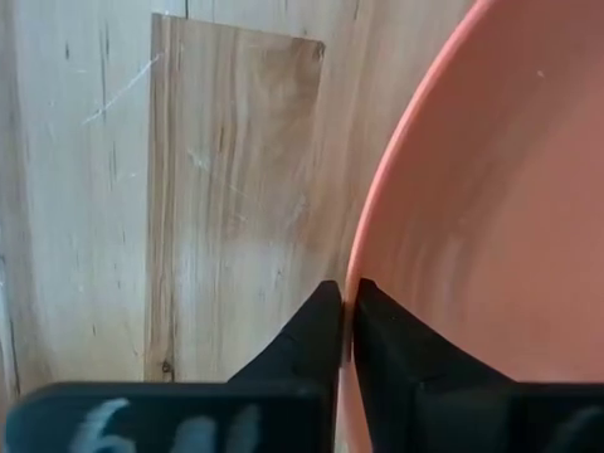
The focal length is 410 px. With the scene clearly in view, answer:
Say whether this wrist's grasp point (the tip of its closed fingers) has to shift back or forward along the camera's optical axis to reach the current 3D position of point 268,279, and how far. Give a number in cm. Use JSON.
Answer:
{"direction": "forward", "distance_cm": 2.8}

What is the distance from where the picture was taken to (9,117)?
0.113 meters

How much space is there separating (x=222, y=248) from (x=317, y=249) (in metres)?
0.031

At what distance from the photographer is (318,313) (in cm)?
8.3

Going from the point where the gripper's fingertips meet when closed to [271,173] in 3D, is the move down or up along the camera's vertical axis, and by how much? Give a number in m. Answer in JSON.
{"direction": "up", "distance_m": 0.036}

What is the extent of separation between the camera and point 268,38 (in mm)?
111

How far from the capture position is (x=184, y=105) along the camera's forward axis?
115mm

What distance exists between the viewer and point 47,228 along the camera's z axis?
124 millimetres

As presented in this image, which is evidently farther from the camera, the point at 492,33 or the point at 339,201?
the point at 339,201

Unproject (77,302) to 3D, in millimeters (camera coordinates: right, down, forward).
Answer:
(-74, 25, 134)

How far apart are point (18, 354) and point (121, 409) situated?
13.4 centimetres

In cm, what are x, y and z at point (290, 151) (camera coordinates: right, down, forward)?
(-0.4, -2.2, 12.2)

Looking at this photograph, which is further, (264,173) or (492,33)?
(264,173)

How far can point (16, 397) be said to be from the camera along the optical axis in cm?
14.5

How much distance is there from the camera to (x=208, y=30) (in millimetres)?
109

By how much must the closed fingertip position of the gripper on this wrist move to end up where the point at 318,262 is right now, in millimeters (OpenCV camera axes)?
(-7, -8, 27)

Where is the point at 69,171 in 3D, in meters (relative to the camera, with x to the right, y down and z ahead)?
(-0.067, -0.016, 0.119)

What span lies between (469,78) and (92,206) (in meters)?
0.113

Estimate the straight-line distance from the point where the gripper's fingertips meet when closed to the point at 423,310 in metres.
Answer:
0.035

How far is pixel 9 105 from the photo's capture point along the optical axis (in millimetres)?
111

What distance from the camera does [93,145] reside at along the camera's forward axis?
11.7 cm

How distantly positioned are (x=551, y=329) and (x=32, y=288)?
0.177 meters

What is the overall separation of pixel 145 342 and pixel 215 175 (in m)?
0.065

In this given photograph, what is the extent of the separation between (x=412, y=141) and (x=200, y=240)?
71mm

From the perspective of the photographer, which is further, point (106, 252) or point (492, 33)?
point (106, 252)
